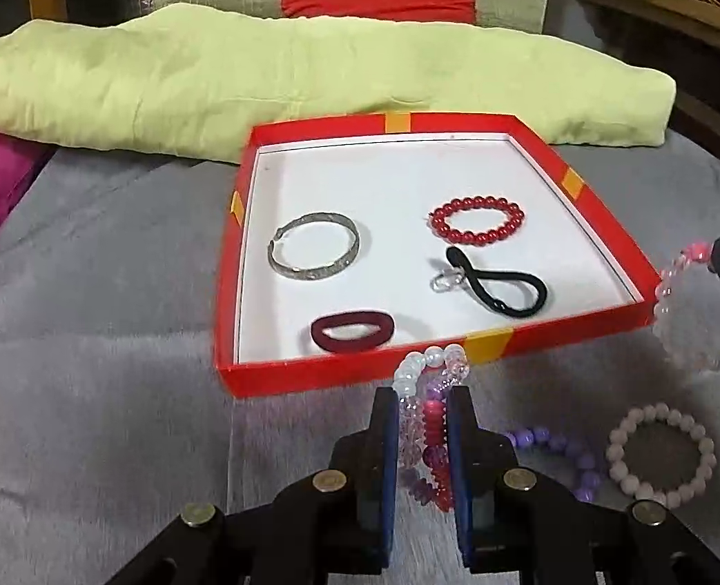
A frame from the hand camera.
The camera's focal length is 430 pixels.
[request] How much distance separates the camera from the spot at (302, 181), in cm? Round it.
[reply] About 35 cm
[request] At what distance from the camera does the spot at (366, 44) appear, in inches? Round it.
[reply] About 16 in
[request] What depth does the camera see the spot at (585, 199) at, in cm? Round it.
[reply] About 29 cm
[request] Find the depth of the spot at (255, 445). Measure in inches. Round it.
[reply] About 8 in
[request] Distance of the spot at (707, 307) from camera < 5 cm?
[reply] No
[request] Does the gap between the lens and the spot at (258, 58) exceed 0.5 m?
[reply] No
